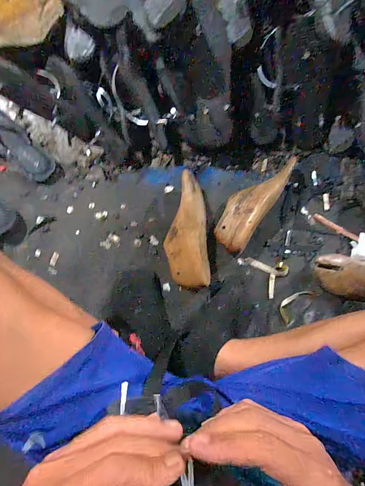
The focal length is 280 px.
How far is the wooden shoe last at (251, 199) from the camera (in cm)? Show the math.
Edges: (295, 155), (228, 252)
Physical size ~ 24.2 cm
Size in pixels = sqrt((295 - 228)**2 + (252 - 155)**2) = 118 px
Depth = focal length * physical size / size in pixels = 280 * 24.2 / 118 = 57.4 cm
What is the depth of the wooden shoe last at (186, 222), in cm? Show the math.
Edges: (183, 169), (192, 288)
Physical size ~ 24.1 cm
Size in pixels = sqrt((192 - 183)**2 + (288 - 169)**2) = 119 px
Depth = focal length * physical size / size in pixels = 280 * 24.1 / 119 = 56.7 cm
